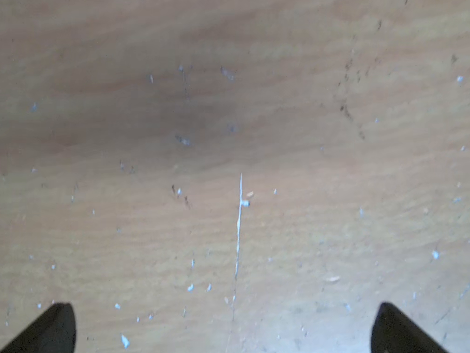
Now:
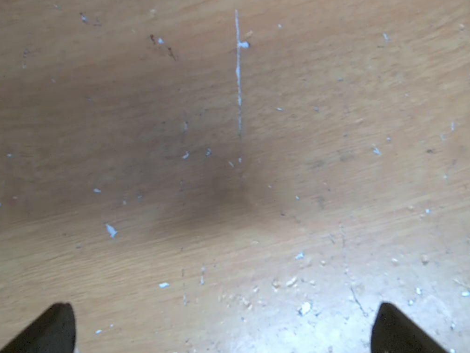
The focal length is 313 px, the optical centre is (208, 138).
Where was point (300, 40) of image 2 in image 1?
[283, 205]
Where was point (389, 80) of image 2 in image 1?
[355, 247]
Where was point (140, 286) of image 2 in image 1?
out of view
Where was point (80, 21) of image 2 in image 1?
[109, 169]
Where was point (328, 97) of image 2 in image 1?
[303, 255]
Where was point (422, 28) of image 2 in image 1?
[386, 207]
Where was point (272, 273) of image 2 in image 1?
out of view
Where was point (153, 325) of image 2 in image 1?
out of view
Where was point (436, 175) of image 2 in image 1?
hidden
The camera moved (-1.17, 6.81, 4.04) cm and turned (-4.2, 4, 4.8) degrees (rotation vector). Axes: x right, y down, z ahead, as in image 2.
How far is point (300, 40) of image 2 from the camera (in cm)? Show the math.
Same point in image 1: (283, 205)
Lens distortion: small, but non-square pixels can throw off triangulation
Depth ≈ 16.1 cm
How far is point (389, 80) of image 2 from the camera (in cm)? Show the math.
Same point in image 1: (355, 247)
Lens distortion: small, but non-square pixels can throw off triangulation
Depth ≈ 15.9 cm
